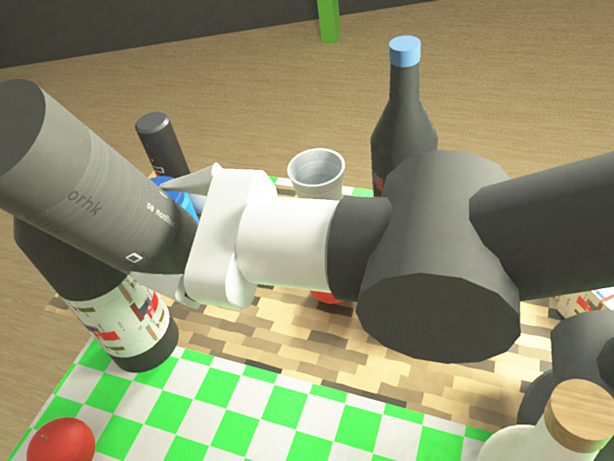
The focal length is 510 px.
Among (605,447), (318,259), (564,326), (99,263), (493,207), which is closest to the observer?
(493,207)

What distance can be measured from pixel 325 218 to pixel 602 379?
0.264 metres

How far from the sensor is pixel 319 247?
13.53 inches

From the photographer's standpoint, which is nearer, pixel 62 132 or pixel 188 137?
pixel 62 132

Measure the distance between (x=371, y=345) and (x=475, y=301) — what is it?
13.52 inches

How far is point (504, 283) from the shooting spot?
0.288 m

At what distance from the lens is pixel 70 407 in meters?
0.614

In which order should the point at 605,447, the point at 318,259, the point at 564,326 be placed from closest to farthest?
1. the point at 318,259
2. the point at 605,447
3. the point at 564,326

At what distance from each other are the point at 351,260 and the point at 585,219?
5.37 inches

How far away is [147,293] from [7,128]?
305 mm

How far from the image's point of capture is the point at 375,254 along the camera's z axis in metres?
0.321

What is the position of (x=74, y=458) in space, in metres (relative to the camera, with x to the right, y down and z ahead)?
(-0.238, 0.234, 0.524)

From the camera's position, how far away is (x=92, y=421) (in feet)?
1.962

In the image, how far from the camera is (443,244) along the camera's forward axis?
0.293 m

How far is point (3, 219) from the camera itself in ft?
7.446

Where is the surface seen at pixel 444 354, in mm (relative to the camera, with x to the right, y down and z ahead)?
(91, 82, 339)

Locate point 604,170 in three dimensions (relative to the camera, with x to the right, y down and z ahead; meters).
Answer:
(0.160, -0.032, 0.274)

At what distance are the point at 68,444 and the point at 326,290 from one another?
352 mm

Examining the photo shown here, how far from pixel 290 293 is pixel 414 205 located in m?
0.386

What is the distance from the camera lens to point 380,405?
0.566 metres

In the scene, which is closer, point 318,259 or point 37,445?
point 318,259

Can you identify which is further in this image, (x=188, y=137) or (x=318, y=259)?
(x=188, y=137)

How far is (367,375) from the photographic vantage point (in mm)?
592
